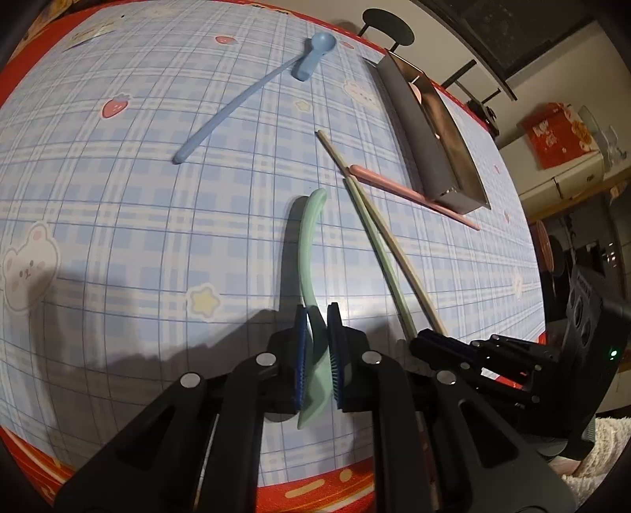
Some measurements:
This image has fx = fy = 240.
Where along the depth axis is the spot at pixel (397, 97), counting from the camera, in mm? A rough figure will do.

about 272 millimetres

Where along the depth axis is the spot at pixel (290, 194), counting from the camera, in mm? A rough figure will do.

about 167 millimetres

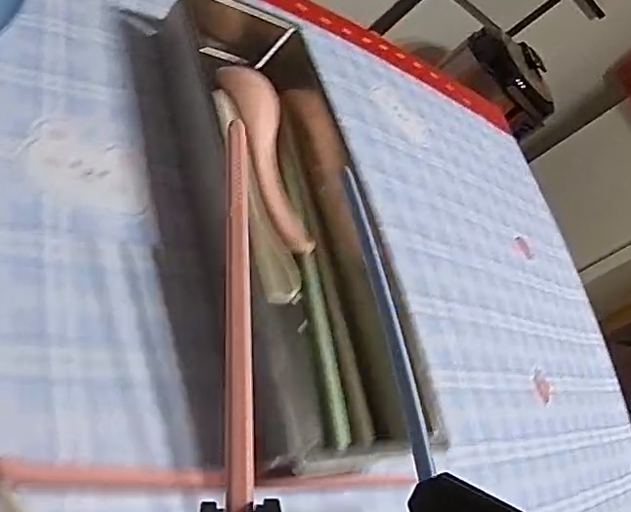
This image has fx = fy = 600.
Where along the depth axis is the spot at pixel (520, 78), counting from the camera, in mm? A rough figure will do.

about 1293 millimetres

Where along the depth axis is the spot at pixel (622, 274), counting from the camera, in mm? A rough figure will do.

about 1797 millimetres

